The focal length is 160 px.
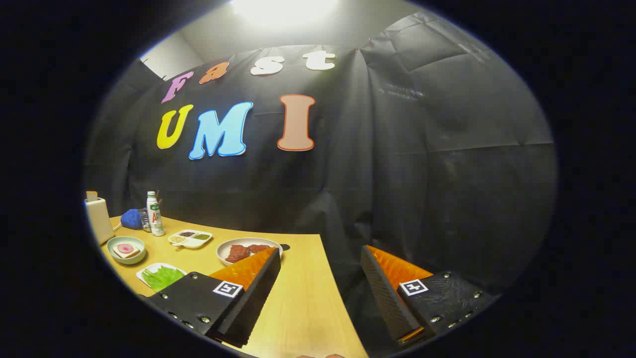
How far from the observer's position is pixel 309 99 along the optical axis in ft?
2.24

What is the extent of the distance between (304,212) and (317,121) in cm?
47.7

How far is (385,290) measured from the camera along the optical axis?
0.07 m

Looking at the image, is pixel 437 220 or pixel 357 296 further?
pixel 357 296

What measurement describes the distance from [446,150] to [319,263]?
2.182 feet

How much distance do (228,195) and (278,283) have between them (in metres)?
0.51

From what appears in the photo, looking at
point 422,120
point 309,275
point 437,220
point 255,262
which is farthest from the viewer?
point 422,120

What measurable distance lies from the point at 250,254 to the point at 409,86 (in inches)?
42.24

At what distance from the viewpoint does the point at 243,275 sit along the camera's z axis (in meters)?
0.08

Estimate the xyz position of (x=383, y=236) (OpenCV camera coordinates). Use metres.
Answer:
(0.271, 0.263, 0.660)

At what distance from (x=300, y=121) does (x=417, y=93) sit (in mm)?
603

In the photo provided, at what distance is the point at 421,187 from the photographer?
0.59 m

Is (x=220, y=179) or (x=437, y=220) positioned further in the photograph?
(x=220, y=179)

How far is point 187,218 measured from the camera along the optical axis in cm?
59.9

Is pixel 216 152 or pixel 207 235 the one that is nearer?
pixel 207 235

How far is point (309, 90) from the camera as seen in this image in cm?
68.6

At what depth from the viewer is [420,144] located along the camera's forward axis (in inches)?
23.34

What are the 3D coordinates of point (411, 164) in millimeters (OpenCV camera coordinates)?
(373, -102, 606)

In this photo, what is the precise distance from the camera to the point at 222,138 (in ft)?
2.05

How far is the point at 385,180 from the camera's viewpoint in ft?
2.16

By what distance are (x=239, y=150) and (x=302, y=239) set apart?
1.673 feet

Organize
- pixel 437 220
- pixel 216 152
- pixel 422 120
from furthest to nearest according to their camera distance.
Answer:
1. pixel 216 152
2. pixel 422 120
3. pixel 437 220

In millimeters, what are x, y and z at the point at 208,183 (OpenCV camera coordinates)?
(-524, -10, 620)
